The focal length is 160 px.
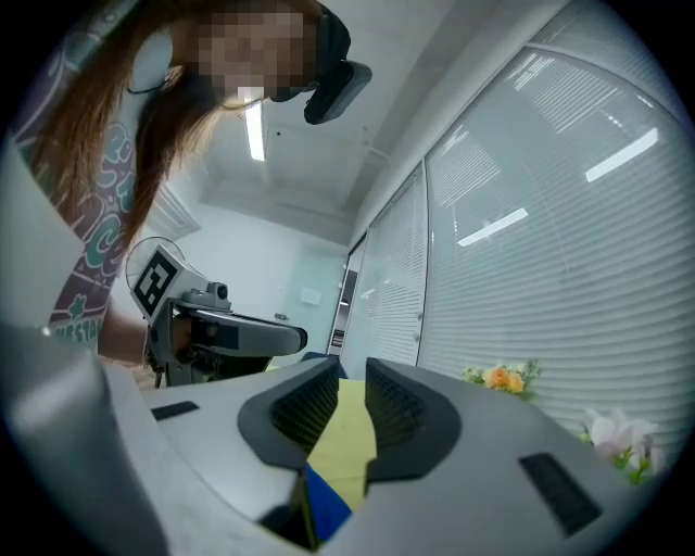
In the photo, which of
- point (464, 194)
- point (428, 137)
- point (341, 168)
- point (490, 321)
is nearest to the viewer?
point (490, 321)

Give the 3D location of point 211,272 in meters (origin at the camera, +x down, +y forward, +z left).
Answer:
(-0.098, 2.082, 2.178)

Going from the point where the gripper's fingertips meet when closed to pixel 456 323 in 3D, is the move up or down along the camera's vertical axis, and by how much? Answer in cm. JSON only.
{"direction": "down", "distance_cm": 10.1}

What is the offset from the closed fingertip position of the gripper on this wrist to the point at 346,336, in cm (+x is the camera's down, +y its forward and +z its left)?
(52.5, 148.0, 4.4)

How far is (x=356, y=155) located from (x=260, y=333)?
2.561m

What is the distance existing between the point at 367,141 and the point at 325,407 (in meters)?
2.458

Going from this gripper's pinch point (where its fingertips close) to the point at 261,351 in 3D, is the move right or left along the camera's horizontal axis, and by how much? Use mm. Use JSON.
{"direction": "left", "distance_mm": 65}

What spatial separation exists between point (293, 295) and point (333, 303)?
2.070ft

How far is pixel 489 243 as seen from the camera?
44.5 centimetres

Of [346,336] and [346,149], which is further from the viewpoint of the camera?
[346,149]

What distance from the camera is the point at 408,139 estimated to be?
4.656ft

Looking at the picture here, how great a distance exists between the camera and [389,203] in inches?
60.63

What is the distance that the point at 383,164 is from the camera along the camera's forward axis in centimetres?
202.4

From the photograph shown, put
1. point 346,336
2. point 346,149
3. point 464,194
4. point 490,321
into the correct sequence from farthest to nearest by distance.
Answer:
point 346,149, point 346,336, point 464,194, point 490,321

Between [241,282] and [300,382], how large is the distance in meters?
2.686

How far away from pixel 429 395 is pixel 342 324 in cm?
262.3

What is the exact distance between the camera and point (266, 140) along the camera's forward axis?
149.4cm

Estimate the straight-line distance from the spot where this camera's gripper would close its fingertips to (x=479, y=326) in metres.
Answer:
0.508

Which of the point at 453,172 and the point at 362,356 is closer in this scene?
the point at 453,172

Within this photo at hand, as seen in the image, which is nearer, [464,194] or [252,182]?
[464,194]

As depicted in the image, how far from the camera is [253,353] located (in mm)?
111

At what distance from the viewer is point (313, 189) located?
2.818 m

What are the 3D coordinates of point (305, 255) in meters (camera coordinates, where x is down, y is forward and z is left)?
(-0.370, 2.613, 0.758)

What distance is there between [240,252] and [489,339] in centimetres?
296.4

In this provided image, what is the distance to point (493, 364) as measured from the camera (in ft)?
1.068

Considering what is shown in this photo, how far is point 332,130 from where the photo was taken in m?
1.758

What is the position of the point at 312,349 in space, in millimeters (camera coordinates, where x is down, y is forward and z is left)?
(1049, 2281, 589)
